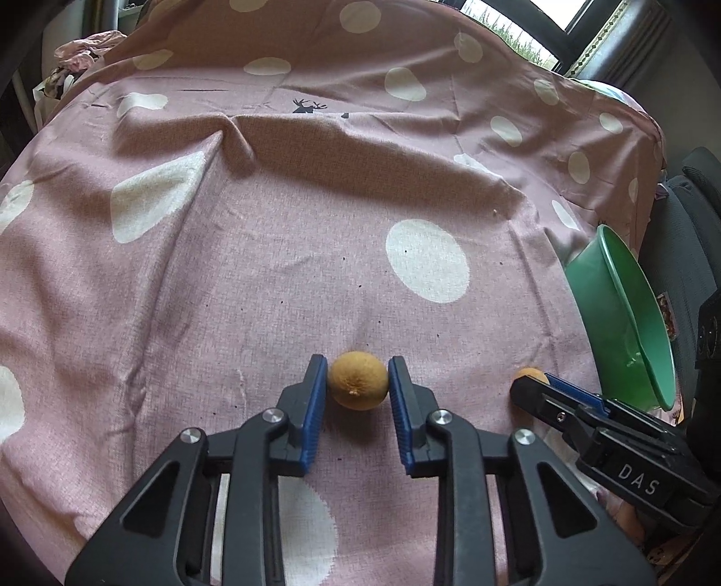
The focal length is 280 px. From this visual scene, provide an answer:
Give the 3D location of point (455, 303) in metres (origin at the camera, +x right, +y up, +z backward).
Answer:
(0.062, -0.005, -0.176)

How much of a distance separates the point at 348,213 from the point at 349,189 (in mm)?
23

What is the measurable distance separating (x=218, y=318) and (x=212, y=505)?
0.286 feet

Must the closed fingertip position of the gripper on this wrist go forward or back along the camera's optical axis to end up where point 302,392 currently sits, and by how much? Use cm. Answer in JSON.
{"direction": "back", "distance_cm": 3.9}

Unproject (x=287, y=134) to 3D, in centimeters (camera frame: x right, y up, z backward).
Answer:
(-5.3, 11.5, -17.0)

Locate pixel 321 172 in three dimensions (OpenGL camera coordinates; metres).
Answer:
(-0.029, 0.088, -0.185)

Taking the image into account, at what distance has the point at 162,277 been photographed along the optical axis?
97 millimetres

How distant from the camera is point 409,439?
0.07 m

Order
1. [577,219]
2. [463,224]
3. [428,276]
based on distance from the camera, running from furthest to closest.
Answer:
1. [577,219]
2. [463,224]
3. [428,276]

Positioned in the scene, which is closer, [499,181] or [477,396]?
[477,396]

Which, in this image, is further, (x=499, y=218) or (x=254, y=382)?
(x=499, y=218)

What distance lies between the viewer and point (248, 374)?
0.11 meters

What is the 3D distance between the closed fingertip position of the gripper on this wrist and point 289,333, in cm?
3.9

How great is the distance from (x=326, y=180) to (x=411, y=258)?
0.273ft

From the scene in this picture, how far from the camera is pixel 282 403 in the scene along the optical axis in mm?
87

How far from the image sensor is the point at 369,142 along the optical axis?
0.608 feet

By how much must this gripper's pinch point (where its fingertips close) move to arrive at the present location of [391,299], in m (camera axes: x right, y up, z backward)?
(0.018, 0.032, -0.031)

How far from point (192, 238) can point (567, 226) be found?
0.46m

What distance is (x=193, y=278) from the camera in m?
0.12

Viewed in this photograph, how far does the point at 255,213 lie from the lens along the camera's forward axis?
0.16 m

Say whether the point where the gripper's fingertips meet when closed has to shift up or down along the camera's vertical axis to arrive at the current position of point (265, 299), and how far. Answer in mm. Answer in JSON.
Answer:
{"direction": "up", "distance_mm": 33}

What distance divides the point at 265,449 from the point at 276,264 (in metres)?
0.10

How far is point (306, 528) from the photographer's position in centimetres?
8.7

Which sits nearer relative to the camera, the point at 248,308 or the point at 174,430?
the point at 174,430

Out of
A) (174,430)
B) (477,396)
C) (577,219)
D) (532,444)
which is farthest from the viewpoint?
(577,219)

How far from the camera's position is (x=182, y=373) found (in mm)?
100

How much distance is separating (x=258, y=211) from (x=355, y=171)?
7.8 centimetres
